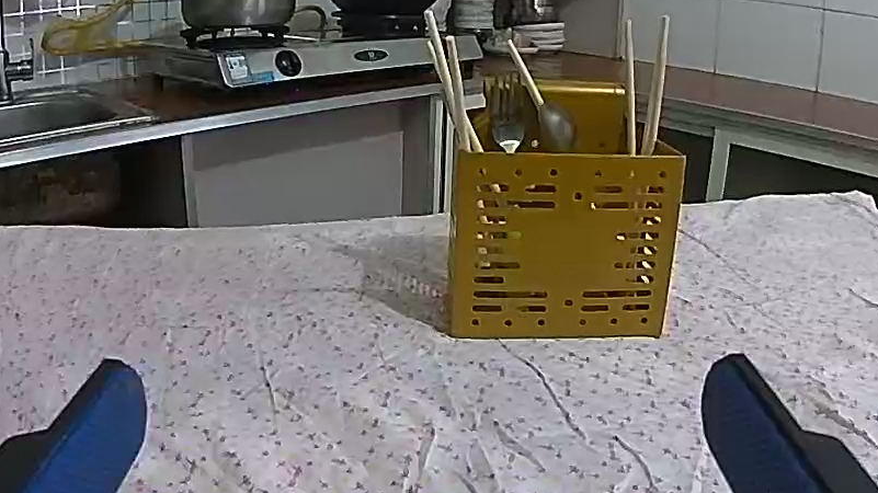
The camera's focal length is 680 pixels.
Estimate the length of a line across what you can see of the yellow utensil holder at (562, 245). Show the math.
Real size ≈ 18.5 cm
Edges: (563, 338), (570, 83)
Apparent size = sqrt((570 - 563)^2 + (338 - 83)^2) = 255 px
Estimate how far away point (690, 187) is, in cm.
144.4
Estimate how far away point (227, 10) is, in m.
1.309
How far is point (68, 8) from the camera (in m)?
1.370
